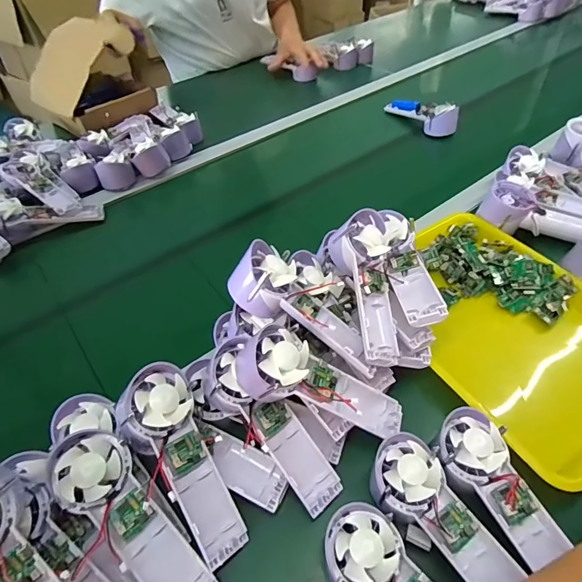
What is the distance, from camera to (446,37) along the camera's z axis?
60.29 inches

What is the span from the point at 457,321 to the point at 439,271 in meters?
0.076

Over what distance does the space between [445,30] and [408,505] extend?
1741mm

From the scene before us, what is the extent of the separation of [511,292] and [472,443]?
0.233 metres

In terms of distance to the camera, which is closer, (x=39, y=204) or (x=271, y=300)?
(x=271, y=300)

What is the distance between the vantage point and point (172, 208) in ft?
2.793

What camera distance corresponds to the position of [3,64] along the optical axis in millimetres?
2158

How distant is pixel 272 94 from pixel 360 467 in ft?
3.213

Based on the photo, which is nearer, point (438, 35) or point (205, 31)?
point (205, 31)

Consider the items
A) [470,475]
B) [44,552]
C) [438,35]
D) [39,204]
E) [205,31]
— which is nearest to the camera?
[44,552]

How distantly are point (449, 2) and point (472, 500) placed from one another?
1.730 metres

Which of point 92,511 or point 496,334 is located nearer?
point 92,511

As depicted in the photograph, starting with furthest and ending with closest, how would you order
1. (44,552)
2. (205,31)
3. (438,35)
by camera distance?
(438,35)
(205,31)
(44,552)

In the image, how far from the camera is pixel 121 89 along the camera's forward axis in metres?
0.978

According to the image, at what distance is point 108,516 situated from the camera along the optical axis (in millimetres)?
323

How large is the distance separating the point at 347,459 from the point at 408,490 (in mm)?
75

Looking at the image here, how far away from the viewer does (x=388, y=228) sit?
0.484 metres

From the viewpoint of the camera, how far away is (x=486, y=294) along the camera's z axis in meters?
0.519

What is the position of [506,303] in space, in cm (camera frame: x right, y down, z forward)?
(27.6, 1.6, 50.8)

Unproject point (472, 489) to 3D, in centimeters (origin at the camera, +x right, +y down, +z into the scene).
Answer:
(16.0, 17.5, 35.0)

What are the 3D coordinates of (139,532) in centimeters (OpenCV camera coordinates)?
(-12.7, 20.2, 33.2)

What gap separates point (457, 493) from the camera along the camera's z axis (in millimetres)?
349

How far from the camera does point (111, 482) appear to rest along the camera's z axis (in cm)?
33.3
